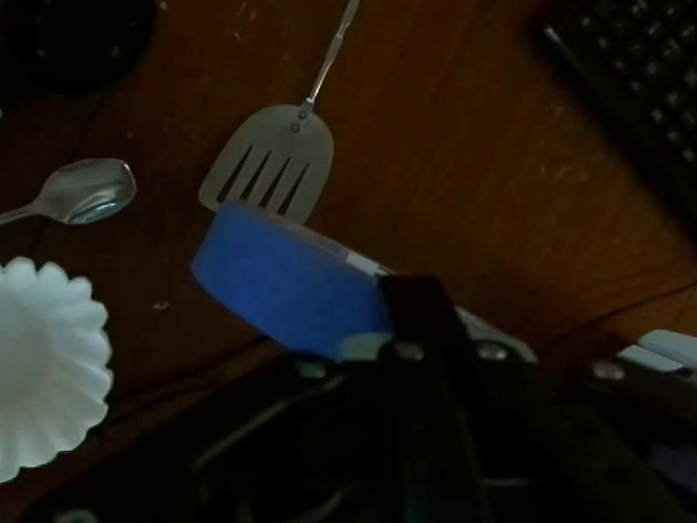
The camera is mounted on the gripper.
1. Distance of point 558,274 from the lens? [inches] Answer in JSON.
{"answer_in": 20.9}
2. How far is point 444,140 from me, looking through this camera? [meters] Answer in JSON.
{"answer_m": 0.495}
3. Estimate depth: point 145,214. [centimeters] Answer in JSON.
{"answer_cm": 45.1}
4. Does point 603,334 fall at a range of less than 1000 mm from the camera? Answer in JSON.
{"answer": true}
